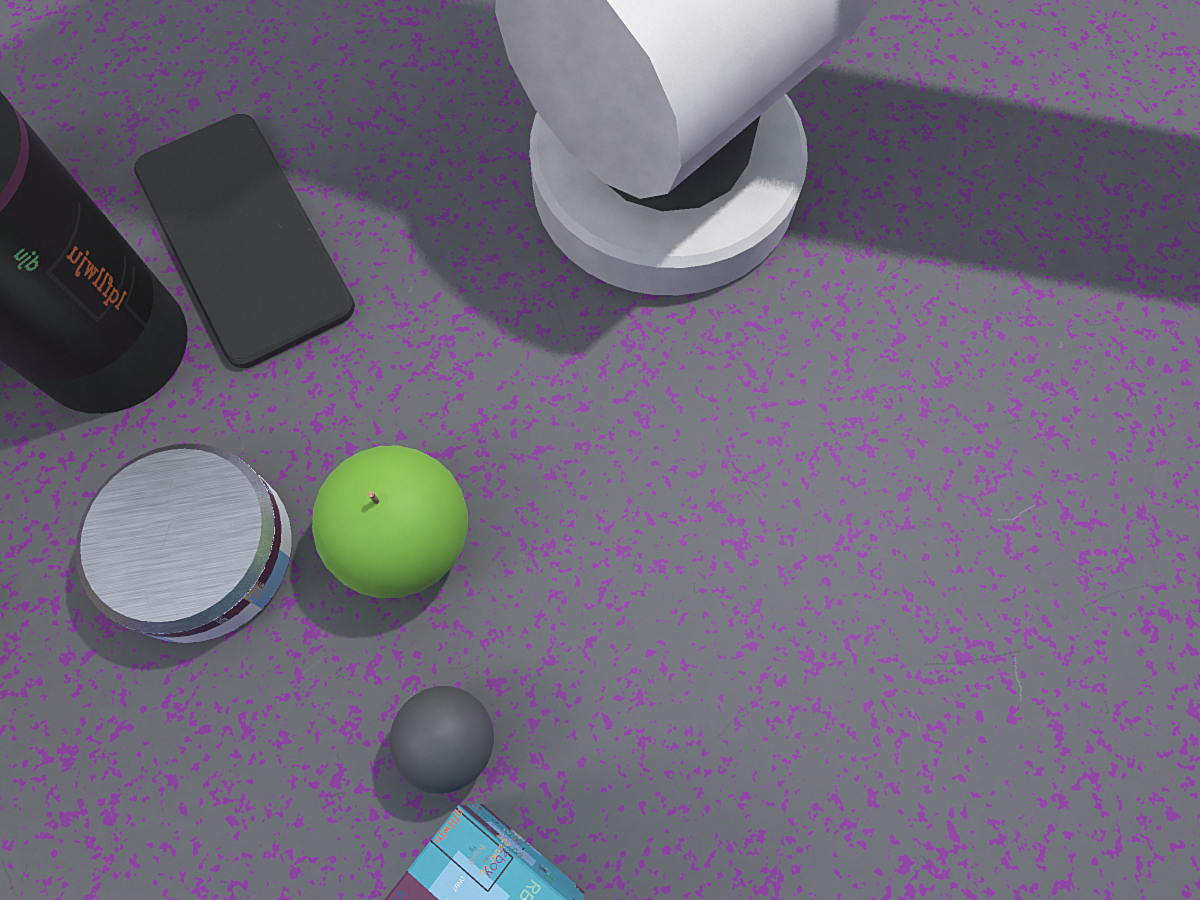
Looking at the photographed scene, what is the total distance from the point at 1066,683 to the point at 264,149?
0.477m

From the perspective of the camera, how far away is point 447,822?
1.084 feet

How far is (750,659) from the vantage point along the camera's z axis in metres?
0.430

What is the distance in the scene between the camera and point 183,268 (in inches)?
19.19

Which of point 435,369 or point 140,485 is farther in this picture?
point 435,369

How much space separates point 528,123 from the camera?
20.80 inches

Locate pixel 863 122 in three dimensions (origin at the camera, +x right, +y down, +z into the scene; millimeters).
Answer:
(146, -182, 530)

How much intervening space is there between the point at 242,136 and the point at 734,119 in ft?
0.926

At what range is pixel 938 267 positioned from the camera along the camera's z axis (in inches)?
19.66

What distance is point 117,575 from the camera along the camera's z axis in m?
0.405

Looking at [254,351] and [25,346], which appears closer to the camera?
[25,346]

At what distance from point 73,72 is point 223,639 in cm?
34.1

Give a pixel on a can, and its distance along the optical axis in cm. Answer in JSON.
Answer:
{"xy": [183, 544], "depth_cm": 41.0}

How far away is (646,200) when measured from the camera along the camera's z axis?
46.5 cm

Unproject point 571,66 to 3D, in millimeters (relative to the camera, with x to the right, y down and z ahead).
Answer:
(-11, -154, 384)

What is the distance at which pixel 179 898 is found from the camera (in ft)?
1.296

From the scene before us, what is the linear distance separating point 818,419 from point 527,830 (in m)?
0.233

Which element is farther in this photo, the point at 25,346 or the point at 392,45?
the point at 392,45
